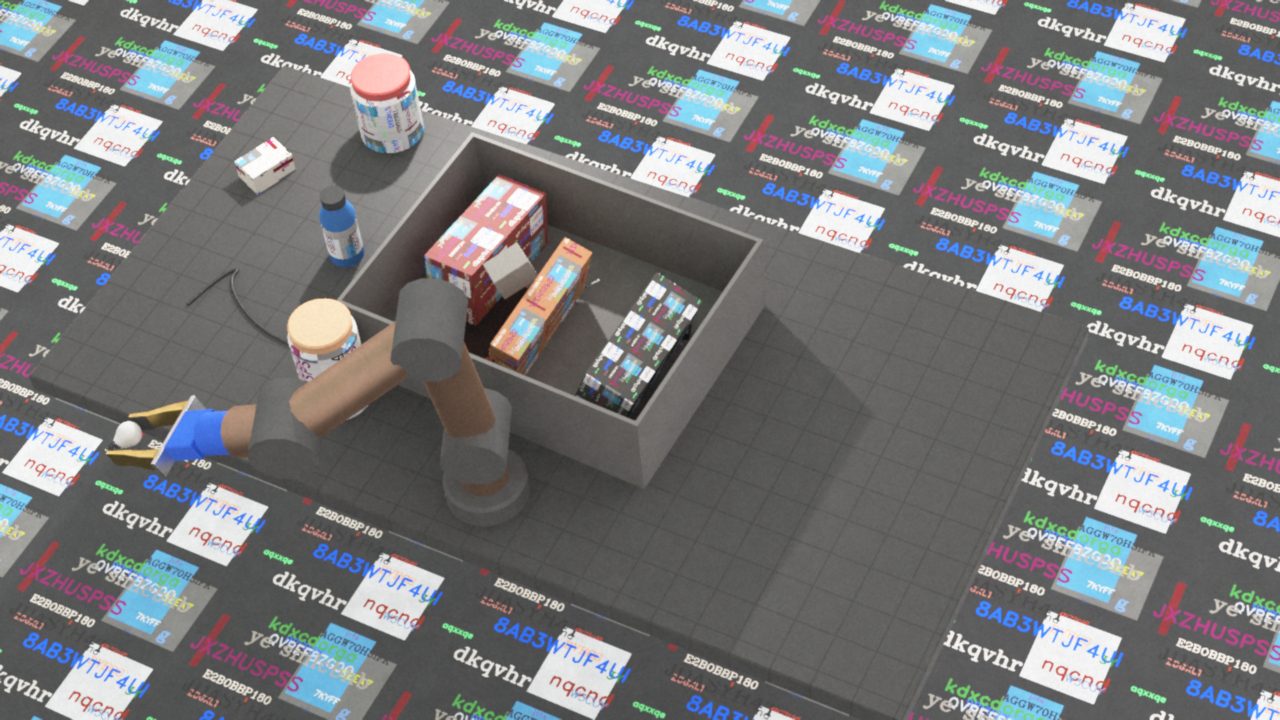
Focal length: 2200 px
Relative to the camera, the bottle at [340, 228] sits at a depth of 2.67 meters.
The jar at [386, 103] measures 0.08 meters across.
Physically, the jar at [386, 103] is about 0.13 meters in length.
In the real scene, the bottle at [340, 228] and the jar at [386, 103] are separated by 0.20 meters, point to point.
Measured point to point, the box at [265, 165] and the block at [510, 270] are 0.44 meters apart.
